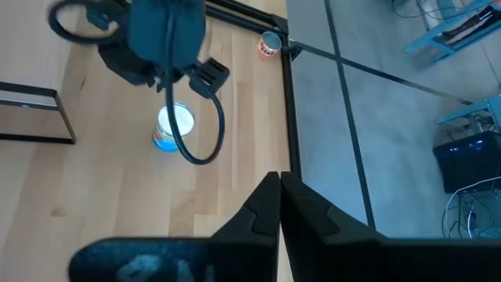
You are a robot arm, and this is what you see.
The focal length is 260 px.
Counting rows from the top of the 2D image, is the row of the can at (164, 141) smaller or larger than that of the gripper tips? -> smaller
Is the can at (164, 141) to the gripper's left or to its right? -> left
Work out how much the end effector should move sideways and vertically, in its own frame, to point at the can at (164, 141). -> left 0.177 m / down 0.121 m
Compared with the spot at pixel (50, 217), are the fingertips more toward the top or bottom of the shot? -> top
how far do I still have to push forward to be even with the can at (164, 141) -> 0.358 m
